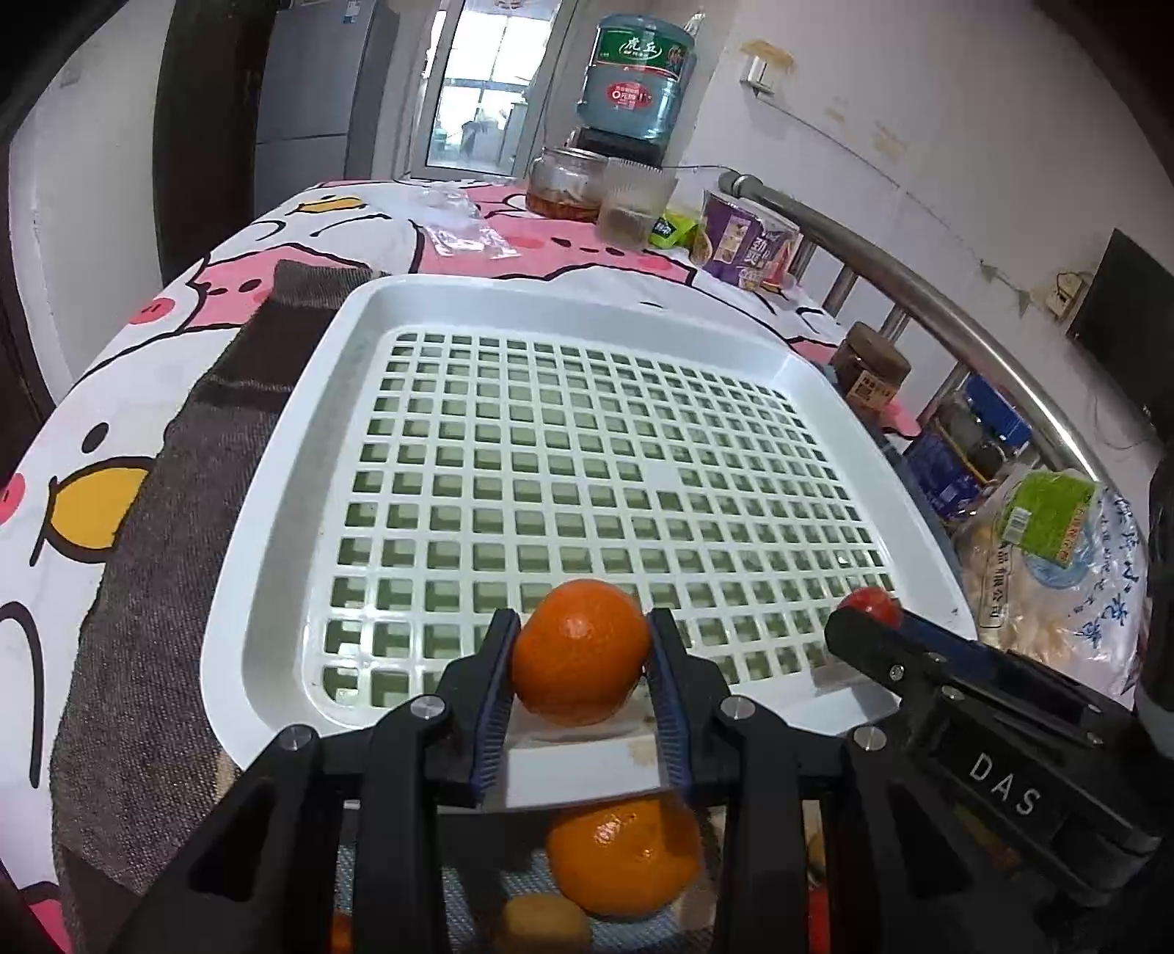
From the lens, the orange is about 10 cm away.
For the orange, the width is 3 cm.
